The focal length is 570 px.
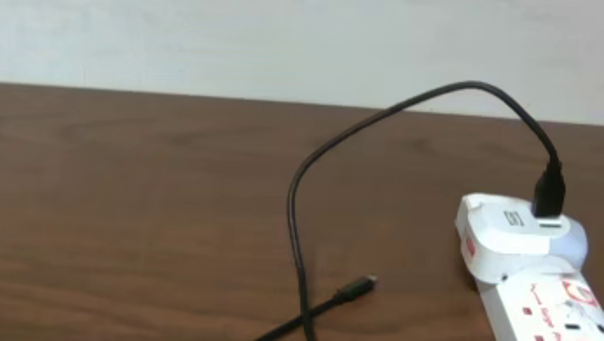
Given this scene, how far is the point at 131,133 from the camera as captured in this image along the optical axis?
0.547 metres

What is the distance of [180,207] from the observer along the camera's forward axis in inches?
17.41

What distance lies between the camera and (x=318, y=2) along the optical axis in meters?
0.570

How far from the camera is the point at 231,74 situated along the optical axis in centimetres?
60.8

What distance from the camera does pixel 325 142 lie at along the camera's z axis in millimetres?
554

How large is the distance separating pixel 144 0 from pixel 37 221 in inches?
10.28

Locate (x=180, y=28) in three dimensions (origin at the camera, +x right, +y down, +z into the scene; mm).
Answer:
(-123, -142, 585)

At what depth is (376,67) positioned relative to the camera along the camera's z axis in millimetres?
601

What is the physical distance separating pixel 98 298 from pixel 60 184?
148 millimetres

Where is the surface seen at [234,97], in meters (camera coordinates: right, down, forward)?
(-0.073, -0.078, 0.620)

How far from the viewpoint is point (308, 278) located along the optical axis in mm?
379

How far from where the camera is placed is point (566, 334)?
0.321m

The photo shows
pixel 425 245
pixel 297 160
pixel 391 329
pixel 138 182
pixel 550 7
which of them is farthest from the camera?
pixel 550 7

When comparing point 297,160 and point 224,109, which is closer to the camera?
point 297,160

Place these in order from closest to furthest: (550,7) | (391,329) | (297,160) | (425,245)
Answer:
(391,329)
(425,245)
(297,160)
(550,7)

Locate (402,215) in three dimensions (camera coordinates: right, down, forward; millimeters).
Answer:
(80, 37, 453)

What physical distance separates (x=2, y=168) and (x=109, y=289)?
0.640 feet

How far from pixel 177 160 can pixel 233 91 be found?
13.8 cm

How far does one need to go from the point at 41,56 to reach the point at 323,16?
300mm

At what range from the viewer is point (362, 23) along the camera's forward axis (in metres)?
0.580

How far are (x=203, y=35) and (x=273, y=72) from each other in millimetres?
80

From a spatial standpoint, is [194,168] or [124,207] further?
[194,168]

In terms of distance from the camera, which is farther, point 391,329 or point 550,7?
point 550,7
